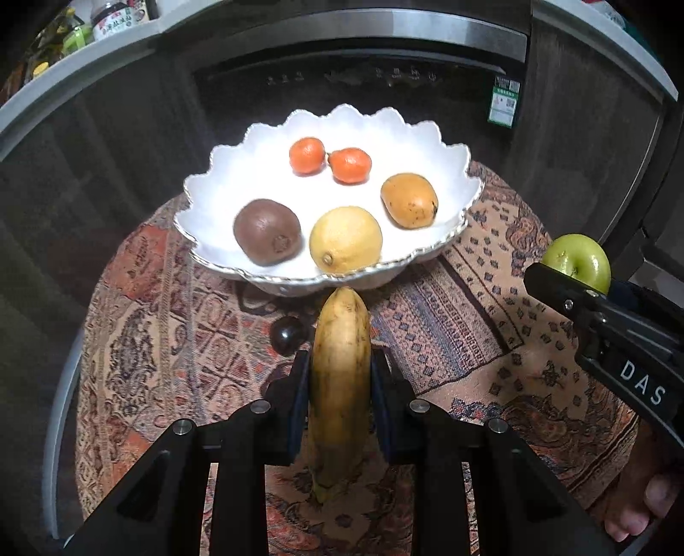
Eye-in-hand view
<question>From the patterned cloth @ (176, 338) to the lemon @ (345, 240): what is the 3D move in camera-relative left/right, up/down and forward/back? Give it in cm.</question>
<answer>right: 15.4 centimetres, up: 7.8 centimetres, back: 3.3 centimetres</answer>
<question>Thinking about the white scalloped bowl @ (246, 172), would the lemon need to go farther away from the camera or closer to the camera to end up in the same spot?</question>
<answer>farther</answer>
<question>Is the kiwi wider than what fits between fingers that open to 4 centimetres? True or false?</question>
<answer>true</answer>
